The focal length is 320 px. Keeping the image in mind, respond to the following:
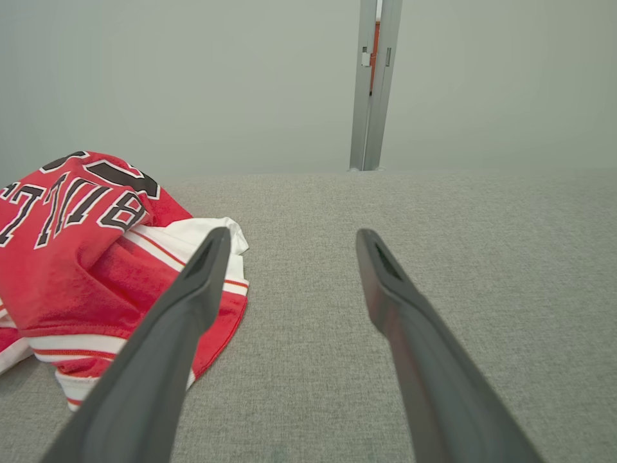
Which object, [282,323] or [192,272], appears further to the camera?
[282,323]

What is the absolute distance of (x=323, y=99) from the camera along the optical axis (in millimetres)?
683

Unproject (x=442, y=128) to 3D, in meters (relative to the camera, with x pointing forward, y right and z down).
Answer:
(0.738, 0.307, -0.238)

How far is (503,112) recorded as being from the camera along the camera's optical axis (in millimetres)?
724

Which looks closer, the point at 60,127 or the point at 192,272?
the point at 192,272

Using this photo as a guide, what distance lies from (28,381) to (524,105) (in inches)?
36.76

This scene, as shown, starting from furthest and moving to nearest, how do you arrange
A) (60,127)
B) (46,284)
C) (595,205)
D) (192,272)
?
(60,127), (595,205), (46,284), (192,272)

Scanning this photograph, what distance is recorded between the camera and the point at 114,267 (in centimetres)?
19.1

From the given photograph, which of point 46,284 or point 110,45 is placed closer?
point 46,284

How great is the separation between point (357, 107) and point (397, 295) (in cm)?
69.0

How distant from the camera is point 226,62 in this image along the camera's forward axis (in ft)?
2.050

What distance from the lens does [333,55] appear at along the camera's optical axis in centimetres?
63.5

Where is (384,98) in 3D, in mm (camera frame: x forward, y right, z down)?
(692, 165, -292)

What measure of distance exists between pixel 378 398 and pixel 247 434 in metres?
0.078

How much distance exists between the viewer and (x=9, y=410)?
0.574 feet

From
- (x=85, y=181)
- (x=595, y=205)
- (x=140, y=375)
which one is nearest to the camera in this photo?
(x=140, y=375)

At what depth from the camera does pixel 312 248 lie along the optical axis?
29.4 cm

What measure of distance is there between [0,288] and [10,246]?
1.17 inches

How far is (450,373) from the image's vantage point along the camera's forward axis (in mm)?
64

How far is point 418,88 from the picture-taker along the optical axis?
2.245 feet

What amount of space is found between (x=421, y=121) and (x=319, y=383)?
2.237ft

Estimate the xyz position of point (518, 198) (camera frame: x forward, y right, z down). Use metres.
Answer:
(0.378, 0.243, -0.039)

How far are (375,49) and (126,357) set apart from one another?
723mm
